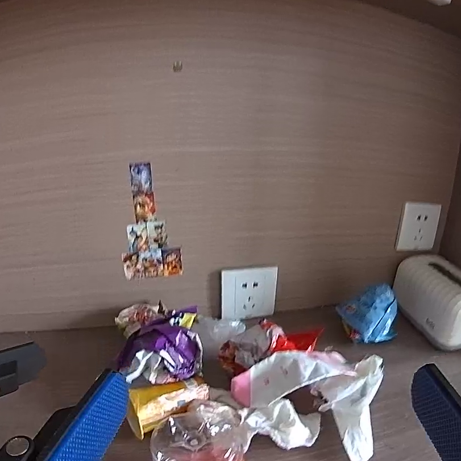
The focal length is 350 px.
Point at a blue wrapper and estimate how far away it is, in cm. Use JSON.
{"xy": [370, 315], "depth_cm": 48.1}
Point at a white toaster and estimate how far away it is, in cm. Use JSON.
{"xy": [444, 303], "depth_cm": 47.7}
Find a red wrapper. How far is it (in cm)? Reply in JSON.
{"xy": [265, 343], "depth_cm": 39.4}
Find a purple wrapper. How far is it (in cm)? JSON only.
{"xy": [162, 349], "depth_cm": 34.4}
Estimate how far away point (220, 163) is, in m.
0.443
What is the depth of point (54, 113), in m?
0.347
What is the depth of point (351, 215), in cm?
53.0
